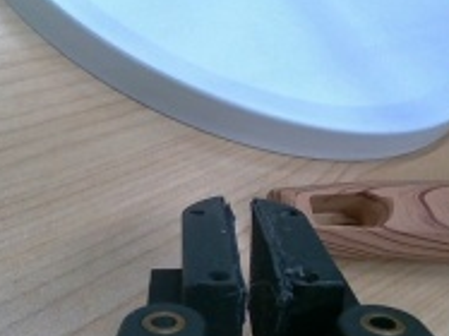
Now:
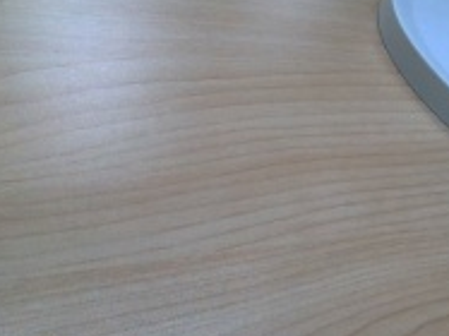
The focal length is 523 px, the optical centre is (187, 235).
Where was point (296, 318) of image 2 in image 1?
out of view
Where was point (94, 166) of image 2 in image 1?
out of view
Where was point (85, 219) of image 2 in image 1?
out of view
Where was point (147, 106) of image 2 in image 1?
out of view
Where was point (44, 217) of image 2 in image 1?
out of view
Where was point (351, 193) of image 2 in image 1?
out of view
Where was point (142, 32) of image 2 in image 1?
out of view
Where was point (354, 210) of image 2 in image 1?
out of view
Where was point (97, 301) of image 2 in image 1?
out of view
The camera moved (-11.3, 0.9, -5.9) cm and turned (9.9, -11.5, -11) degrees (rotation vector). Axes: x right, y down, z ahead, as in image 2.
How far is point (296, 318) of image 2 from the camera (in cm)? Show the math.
Same point in image 1: out of view, so can't triangulate
Depth ≈ 13.7 cm
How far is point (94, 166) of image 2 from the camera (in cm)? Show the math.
Same point in image 1: out of view, so can't triangulate
Depth ≈ 15.1 cm
